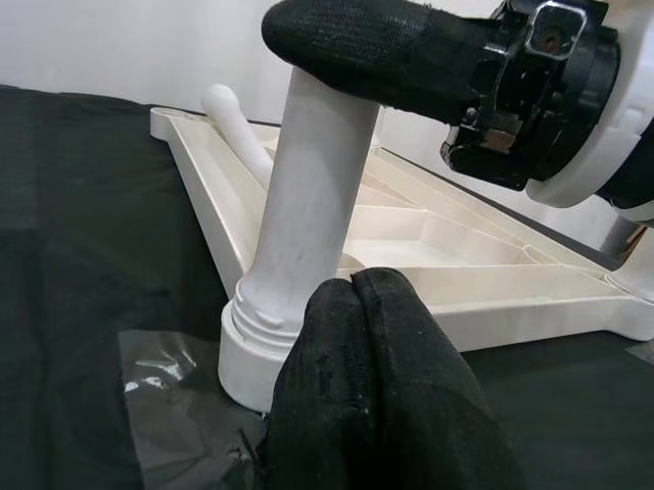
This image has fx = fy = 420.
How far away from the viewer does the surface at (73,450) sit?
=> Looks like 14.7 centimetres.
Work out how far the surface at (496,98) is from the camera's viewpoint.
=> Roughly 11.1 centimetres from the viewpoint.
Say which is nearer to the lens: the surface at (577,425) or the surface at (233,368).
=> The surface at (233,368), I think.
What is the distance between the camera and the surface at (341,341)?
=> Somewhere near 6.7 centimetres.
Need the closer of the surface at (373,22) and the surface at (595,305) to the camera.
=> the surface at (373,22)
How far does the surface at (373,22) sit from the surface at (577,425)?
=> Approximately 23.2 centimetres.
